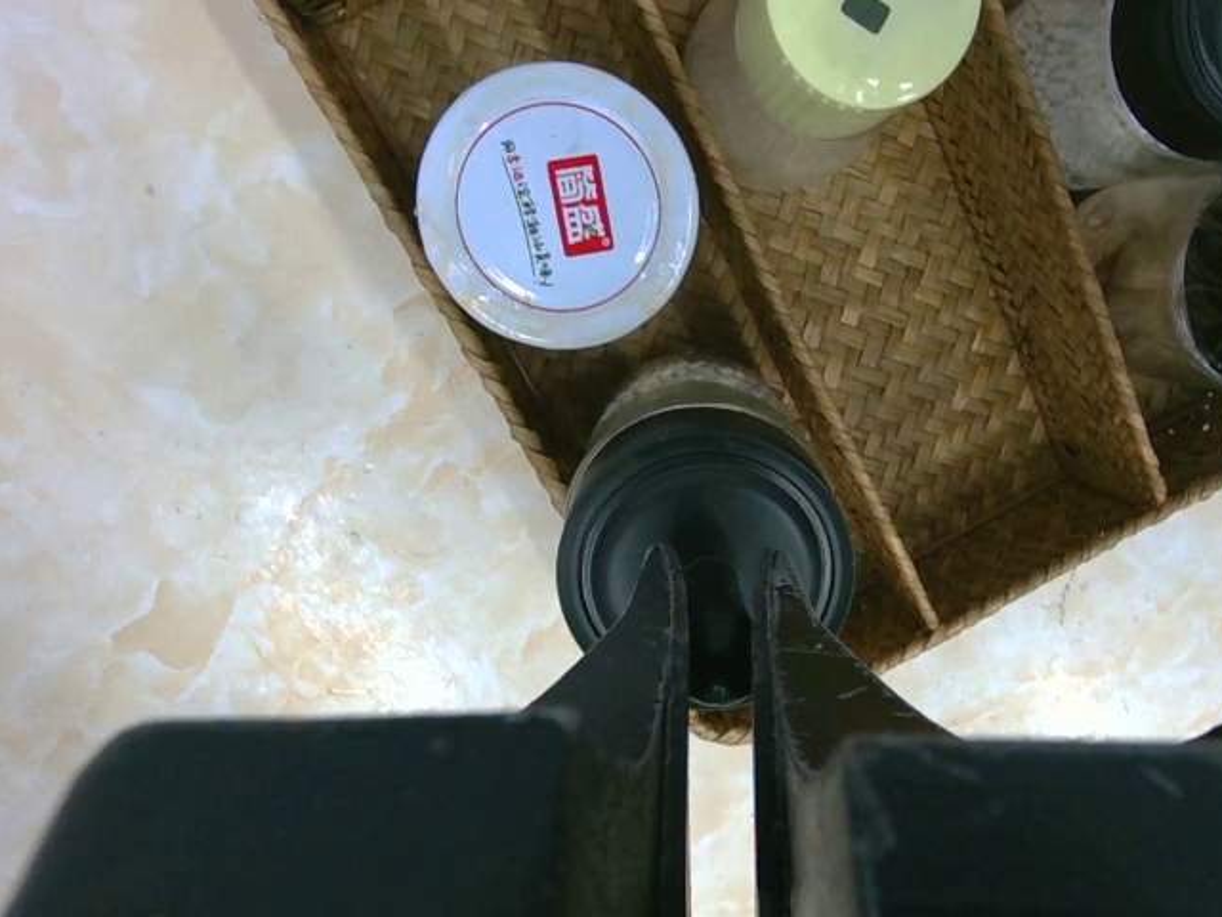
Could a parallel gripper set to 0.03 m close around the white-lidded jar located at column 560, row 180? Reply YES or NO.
NO
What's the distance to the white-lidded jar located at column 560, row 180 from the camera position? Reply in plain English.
0.179 m from the camera.
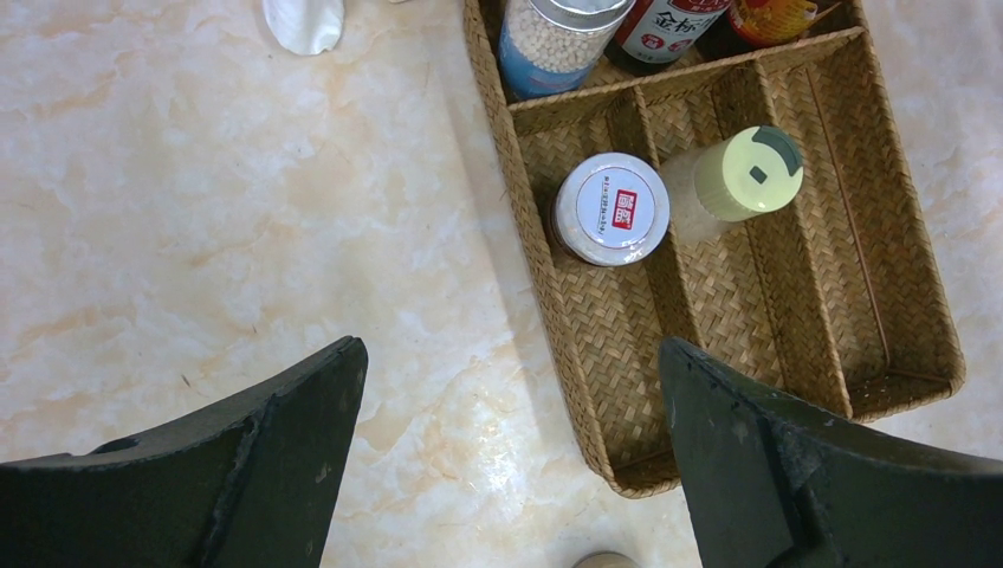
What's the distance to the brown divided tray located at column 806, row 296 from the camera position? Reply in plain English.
0.340 m from the camera.
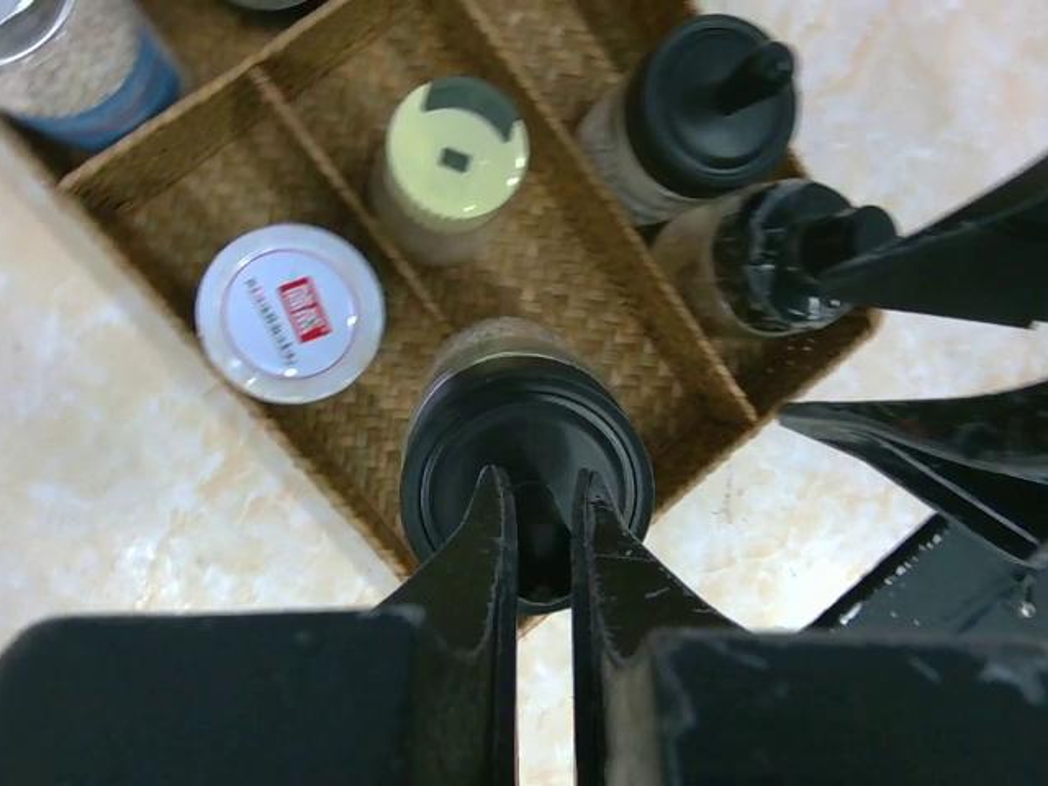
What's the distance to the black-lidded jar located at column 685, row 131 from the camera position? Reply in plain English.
0.252 m from the camera.
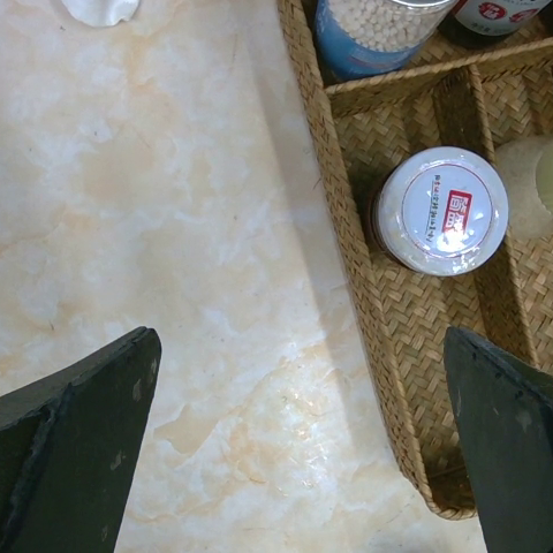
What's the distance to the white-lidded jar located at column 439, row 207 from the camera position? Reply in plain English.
0.235 m from the camera.
